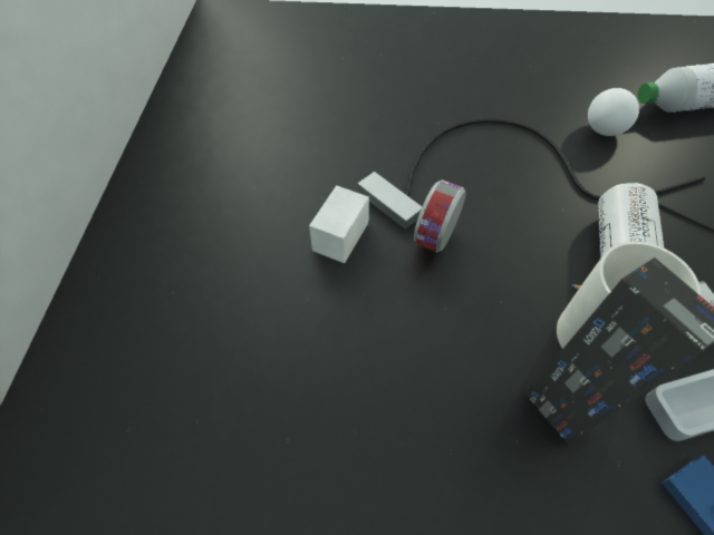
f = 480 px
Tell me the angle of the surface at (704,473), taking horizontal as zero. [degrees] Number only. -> 0
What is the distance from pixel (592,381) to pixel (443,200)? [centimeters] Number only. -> 25.1
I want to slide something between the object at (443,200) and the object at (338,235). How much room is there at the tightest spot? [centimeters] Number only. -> 7.0
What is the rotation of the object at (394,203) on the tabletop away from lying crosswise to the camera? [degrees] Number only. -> 46
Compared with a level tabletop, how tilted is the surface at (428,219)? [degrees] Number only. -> 50
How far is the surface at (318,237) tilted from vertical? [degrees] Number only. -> 0
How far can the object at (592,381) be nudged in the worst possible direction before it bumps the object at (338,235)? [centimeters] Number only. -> 25.8
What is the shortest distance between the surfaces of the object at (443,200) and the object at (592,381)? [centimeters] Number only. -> 18.4
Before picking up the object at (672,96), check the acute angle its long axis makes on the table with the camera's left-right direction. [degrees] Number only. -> 10
